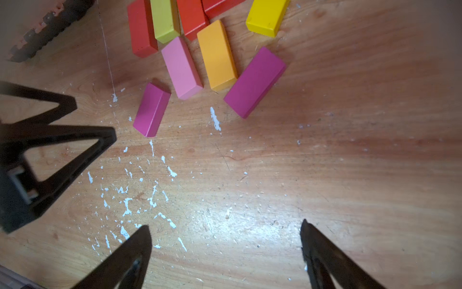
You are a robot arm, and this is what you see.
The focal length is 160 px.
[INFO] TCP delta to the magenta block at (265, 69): right by 3.5 cm, up by 7.6 cm, forward by 10.2 cm
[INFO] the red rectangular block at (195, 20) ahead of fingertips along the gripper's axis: 15.3 cm
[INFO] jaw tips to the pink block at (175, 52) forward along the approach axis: 14.9 cm
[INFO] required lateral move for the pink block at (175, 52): left
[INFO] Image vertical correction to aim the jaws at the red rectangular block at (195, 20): up
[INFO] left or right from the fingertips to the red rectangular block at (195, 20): left
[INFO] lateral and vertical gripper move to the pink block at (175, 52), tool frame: left by 6.1 cm, up by 9.0 cm
